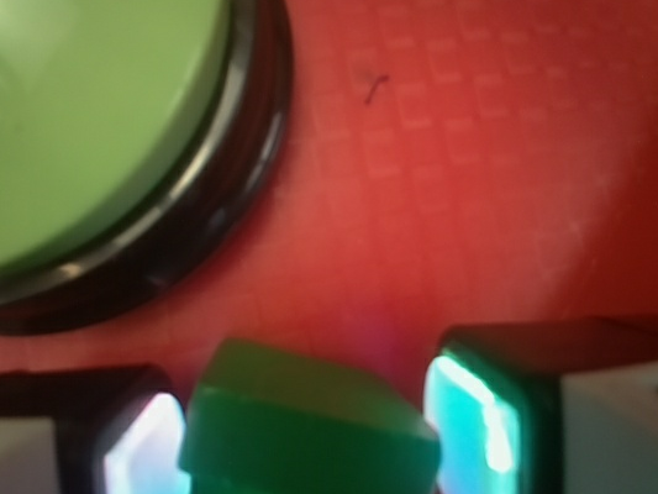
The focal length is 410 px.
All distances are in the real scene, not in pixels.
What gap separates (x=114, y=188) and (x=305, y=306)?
4.1 centimetres

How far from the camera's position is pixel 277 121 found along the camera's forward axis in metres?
0.068

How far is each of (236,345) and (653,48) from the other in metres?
0.111

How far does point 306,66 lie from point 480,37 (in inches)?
1.45

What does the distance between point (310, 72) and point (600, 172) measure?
6.3 cm

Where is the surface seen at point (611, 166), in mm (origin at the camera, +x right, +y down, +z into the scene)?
(59, -17, 84)

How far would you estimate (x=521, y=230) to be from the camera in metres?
0.081

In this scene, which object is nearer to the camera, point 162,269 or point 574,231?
point 162,269

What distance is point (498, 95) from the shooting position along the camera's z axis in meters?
0.082

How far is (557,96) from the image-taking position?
0.275 feet

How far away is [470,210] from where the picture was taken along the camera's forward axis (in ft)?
0.262

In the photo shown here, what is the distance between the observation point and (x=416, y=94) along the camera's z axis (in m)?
0.081

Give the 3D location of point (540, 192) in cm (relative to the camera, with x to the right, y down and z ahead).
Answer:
(4.2, -1.1, 8.2)

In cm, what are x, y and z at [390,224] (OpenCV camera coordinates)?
(1.2, -0.4, 7.8)

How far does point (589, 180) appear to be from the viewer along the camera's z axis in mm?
83

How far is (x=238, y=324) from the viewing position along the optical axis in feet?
0.242

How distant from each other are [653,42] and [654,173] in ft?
0.105

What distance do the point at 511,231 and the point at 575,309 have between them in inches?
0.80

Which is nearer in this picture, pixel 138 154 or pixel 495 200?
pixel 138 154

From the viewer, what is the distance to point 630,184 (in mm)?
84

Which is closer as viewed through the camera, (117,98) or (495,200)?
(117,98)
